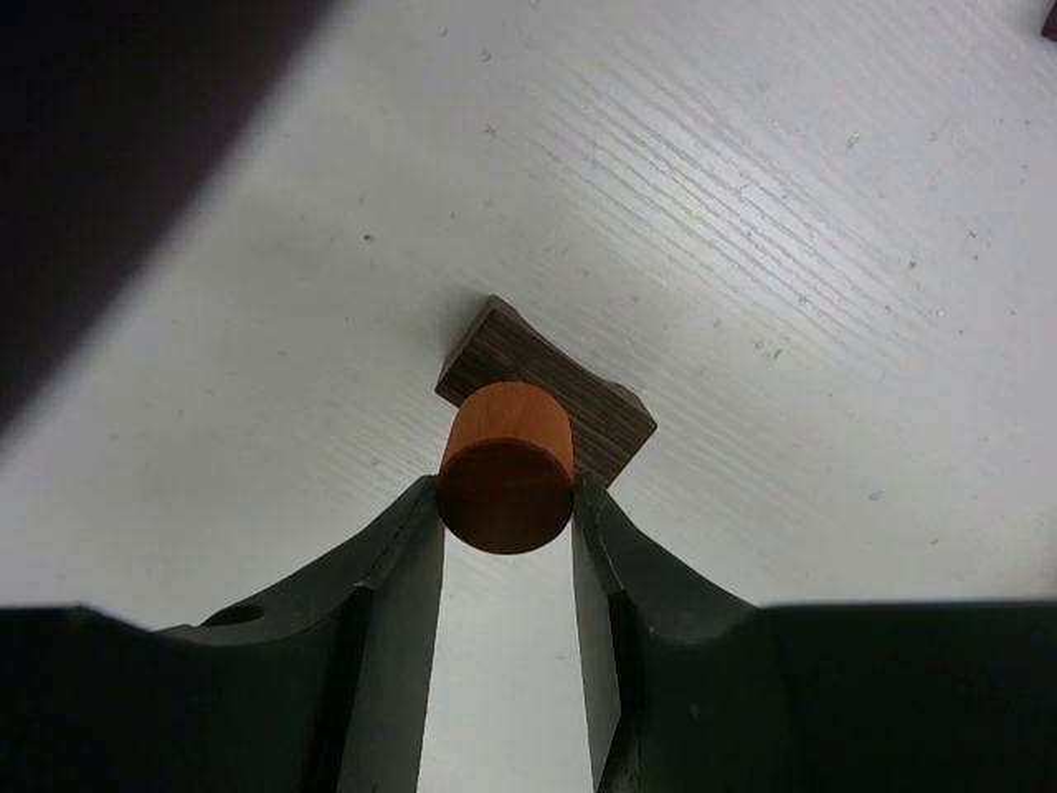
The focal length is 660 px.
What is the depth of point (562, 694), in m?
0.254
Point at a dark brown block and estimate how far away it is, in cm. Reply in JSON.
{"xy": [501, 347], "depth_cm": 17.9}
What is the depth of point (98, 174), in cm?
18.7
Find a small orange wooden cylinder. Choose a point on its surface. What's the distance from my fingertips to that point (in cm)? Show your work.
Where the fingertips would meet: pixel (508, 485), depth ≈ 14.9 cm
Small orange wooden cylinder: pixel (507, 474), depth ≈ 13.4 cm
Forward = object depth - fingertip depth = 13.4 - 14.9 = -1.5 cm
Right of the fingertips ≈ 0.0 cm
Down from the fingertips ≈ -0.4 cm
Total distance = √(forward² + right² + down²) = √((-1.5)² + 0.0² + (-0.4)²) = 1.6 cm
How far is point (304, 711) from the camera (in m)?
0.060
